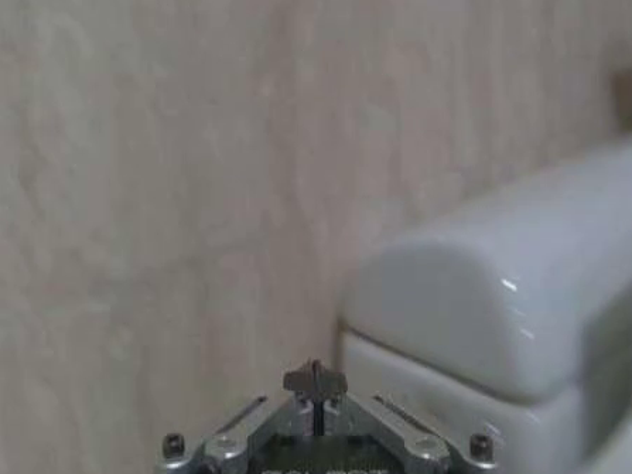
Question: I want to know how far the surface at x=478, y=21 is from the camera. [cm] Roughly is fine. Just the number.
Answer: 49

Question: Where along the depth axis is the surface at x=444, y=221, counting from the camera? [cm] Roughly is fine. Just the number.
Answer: 31

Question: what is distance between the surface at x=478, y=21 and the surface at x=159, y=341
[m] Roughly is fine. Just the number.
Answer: 0.40

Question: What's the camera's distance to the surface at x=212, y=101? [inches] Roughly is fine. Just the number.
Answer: 12

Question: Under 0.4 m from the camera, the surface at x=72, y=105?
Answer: Yes

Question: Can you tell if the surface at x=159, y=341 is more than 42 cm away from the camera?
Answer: No

